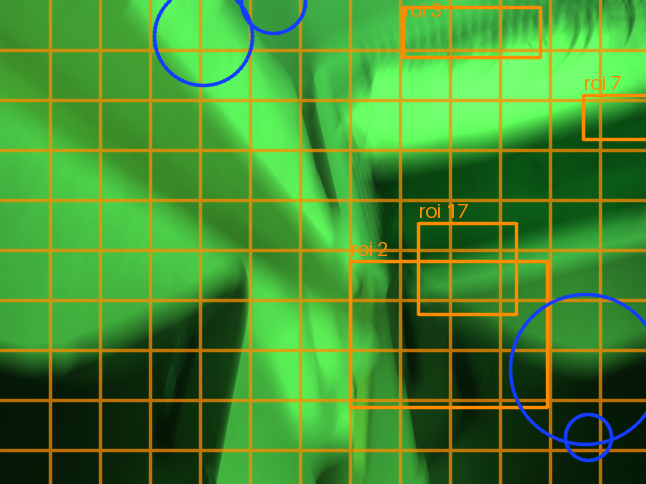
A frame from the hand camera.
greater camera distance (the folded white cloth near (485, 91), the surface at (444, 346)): the folded white cloth near (485, 91)
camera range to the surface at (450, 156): 377 mm
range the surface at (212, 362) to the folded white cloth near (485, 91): 335 mm
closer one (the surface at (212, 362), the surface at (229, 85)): the surface at (212, 362)
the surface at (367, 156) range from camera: 379 mm
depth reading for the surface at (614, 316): 355 mm
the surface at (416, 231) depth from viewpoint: 345 mm
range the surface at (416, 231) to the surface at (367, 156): 89 mm
